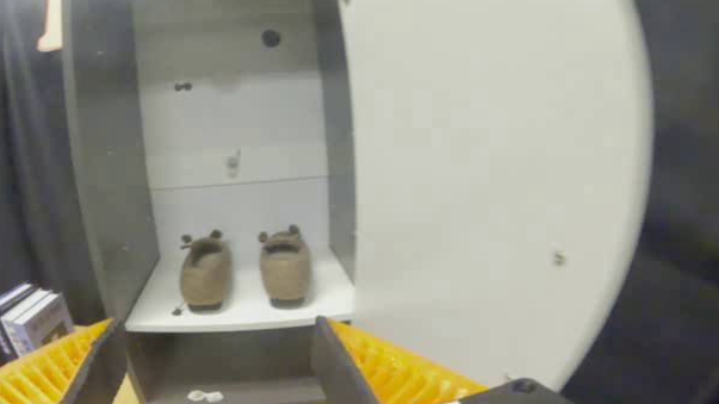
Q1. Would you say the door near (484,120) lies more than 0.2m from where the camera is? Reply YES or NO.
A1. YES

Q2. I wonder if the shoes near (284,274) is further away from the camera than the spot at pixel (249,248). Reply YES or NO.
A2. NO

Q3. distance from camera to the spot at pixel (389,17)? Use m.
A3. 0.342m

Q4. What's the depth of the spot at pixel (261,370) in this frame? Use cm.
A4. 63.8cm

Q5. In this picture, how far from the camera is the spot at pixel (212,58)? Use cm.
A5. 64.6cm

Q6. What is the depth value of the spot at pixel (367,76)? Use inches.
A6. 16.7in

